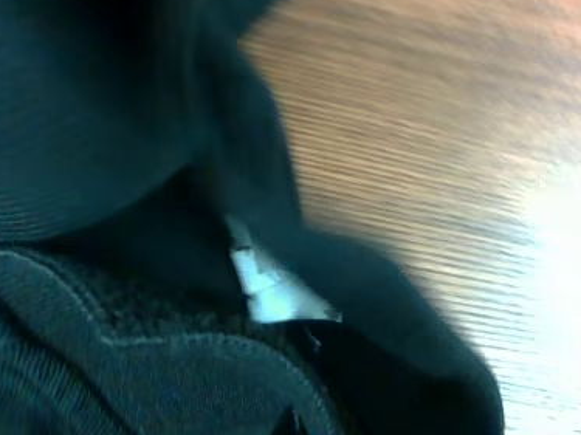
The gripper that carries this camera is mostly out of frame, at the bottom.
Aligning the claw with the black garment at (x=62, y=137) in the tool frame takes 3 in to the left and 2 in up.
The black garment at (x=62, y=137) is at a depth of 5 in.
